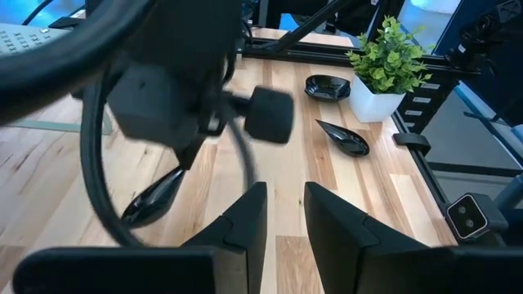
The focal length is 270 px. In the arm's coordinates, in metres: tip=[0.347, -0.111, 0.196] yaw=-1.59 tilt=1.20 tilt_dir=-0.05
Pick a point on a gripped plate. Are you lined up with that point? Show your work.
Gripped plate: at (155, 196)
Where the gripper would land, going straight down: below the image
Error right in the image ≈ -0.116 m
Error up in the image ≈ 0.108 m
Image right, in the arm's axes = (cos(yaw), sin(yaw)) = (cos(-1.59), sin(-1.59)) = (-0.019, -1.000)
Image up, in the arm's axes = (-sin(yaw), cos(yaw)) = (1.000, -0.019)
Move = error right × image right + error up × image up = -0.116 × (-0.019, -1.000) + 0.108 × (1.000, -0.019) = (0.110, 0.114) m
Target = tip + move = (0.347, -0.111) + (0.110, 0.114) = (0.457, 0.003) m
Length of the move = √(0.110² + 0.114²) = 0.158 m
Lined up (within 0.02 m)? 0.158 ≥ 0.02, so no
